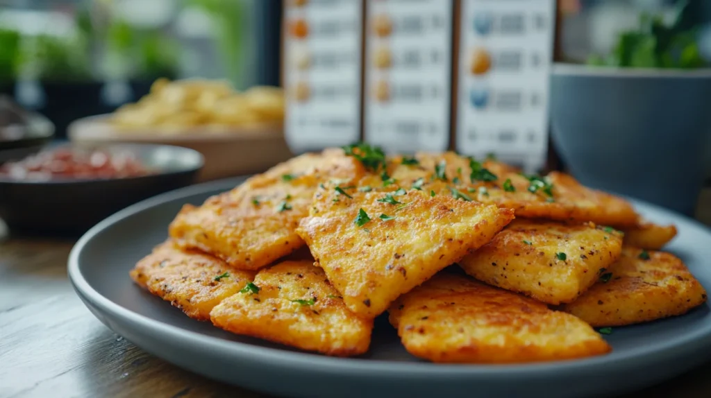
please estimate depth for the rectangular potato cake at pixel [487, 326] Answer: ~33.9 centimeters
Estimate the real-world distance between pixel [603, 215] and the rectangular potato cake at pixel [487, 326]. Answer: ~11.7 centimeters
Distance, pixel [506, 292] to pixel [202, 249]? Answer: ~14.0 centimeters
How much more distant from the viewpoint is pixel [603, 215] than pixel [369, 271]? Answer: ~7.5 centimeters
